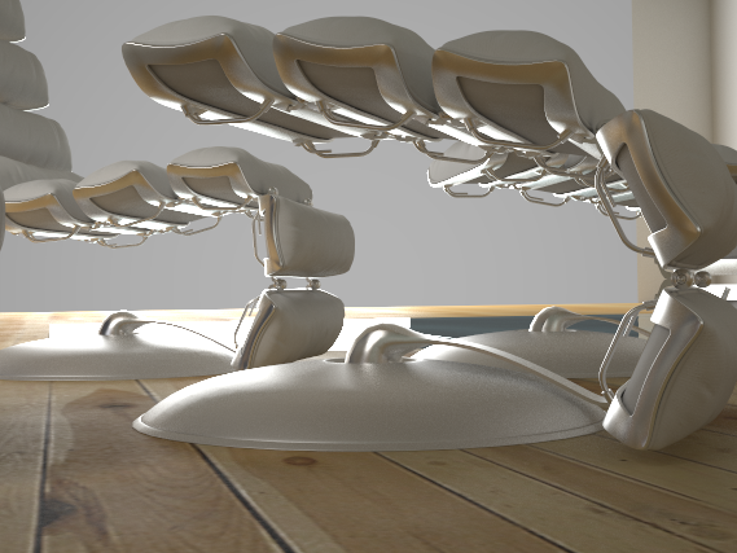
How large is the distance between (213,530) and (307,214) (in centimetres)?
121

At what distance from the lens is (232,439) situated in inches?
43.7

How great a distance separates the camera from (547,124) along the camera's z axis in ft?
3.68

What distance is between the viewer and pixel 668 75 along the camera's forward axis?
8584mm

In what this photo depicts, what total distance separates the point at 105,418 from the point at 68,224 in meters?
0.71

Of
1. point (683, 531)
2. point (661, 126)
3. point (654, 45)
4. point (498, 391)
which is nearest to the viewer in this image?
point (683, 531)

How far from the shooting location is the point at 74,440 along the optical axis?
116cm

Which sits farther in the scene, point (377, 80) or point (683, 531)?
point (377, 80)

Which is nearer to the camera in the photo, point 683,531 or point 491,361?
point 683,531

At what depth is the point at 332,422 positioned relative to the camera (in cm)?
110

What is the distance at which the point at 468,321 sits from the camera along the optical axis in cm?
466

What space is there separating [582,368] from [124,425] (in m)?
0.86

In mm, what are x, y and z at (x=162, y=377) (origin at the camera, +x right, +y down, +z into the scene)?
(-347, 170, 1935)

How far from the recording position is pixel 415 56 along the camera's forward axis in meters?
1.10

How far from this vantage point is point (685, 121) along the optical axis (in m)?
8.62

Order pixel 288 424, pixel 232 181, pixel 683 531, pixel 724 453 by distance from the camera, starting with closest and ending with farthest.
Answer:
pixel 683 531, pixel 724 453, pixel 288 424, pixel 232 181

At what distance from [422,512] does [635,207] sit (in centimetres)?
173

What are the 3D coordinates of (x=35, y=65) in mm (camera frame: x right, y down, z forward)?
(-705, -447, 2406)

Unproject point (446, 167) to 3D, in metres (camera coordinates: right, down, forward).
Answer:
(0.15, -0.21, 2.21)

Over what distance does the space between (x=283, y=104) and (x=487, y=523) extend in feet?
2.01

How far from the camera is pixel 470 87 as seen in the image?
1.04 meters

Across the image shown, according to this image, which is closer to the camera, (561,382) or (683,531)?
(683,531)

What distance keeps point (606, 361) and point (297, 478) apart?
33cm
